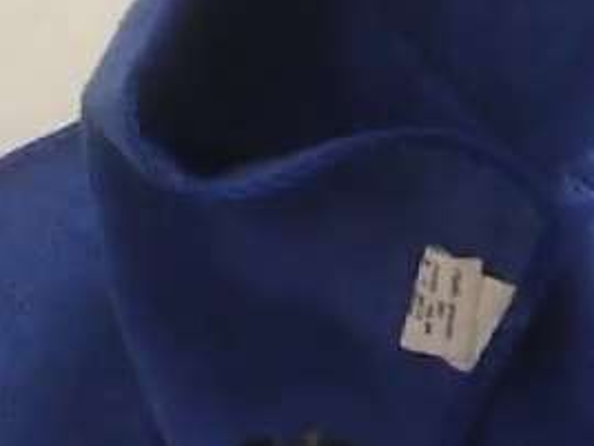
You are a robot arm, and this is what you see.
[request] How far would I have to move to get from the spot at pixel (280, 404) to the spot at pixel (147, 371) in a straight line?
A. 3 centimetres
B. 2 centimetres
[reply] A
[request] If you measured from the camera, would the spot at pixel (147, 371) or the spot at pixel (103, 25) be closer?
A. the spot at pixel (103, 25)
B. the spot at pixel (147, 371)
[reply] B
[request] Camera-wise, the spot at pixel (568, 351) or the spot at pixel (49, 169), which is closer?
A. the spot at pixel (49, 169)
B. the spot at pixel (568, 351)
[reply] B
